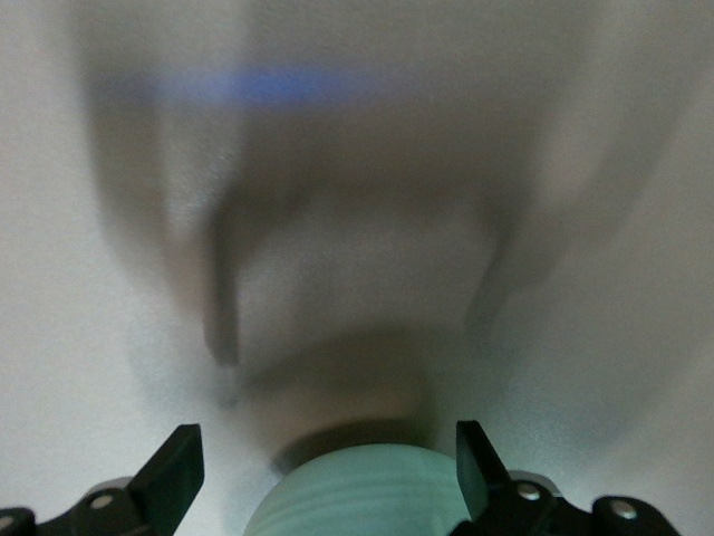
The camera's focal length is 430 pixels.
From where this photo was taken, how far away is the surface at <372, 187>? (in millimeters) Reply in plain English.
126 mm.

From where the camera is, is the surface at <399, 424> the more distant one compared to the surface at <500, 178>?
yep

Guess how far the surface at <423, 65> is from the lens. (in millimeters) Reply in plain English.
It's 107 mm away.

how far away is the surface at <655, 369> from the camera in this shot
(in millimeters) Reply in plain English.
Looks like 191 mm.

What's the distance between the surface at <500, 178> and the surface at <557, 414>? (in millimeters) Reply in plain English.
About 135 mm apart.

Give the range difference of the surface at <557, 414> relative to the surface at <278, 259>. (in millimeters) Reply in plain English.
That's about 68 mm.

